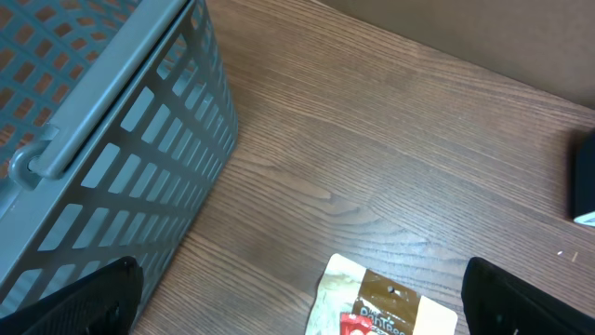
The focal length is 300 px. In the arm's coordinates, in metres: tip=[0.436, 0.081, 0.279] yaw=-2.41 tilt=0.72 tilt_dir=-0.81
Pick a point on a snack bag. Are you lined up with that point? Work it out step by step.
Snack bag: pixel (360, 293)
Where the gripper would land if lowered vertically: (302, 257)
Offset right in the picture ≈ 0.067 m
Offset up in the picture ≈ -0.040 m
Picture right, in the arm's axes = (cos(yaw), sin(yaw)) = (cos(-2.41), sin(-2.41)) = (-0.744, -0.668)
Picture up, in the arm's axes = (-sin(yaw), cos(yaw)) = (0.668, -0.744)
Move = offset right × picture right + offset up × picture up = 0.067 × (-0.744, -0.668) + (-0.040) × (0.668, -0.744) = (-0.077, -0.015) m
Target = tip + move = (0.436, 0.081) + (-0.077, -0.015) = (0.359, 0.066) m
Length of the move = √((-0.077)² + (-0.015)²) = 0.078 m
Lined up (within 0.02 m)? 0.078 ≥ 0.02, so no
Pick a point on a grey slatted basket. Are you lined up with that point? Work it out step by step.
Grey slatted basket: pixel (114, 171)
Where the gripper would land if lowered vertically: (302, 257)
Offset right in the picture ≈ -0.108 m
Offset up in the picture ≈ 0.051 m
Picture right, in the arm's axes = (cos(yaw), sin(yaw)) = (cos(-2.41), sin(-2.41)) = (-0.744, -0.668)
Picture up, in the arm's axes = (-sin(yaw), cos(yaw)) = (0.668, -0.744)
Move = offset right × picture right + offset up × picture up = -0.108 × (-0.744, -0.668) + 0.051 × (0.668, -0.744) = (0.114, 0.034) m
Target = tip + move = (0.436, 0.081) + (0.114, 0.034) = (0.550, 0.115) m
Length of the move = √(0.114² + 0.034²) = 0.119 m
Lined up (within 0.02 m)? 0.119 ≥ 0.02, so no
